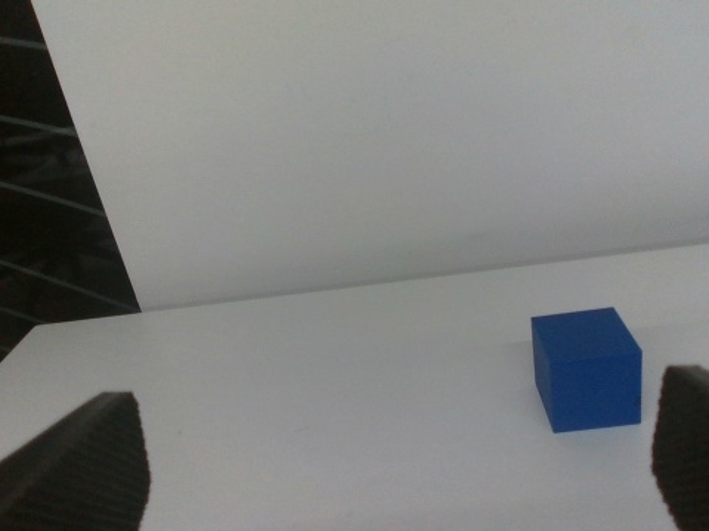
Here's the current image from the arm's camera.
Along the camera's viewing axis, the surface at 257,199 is 24 in out.
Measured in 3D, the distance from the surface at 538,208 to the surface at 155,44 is 14 in.
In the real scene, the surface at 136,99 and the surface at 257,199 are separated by 5 in, point to point.
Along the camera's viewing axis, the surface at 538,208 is 24 in out.
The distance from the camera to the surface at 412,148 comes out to 23 in.
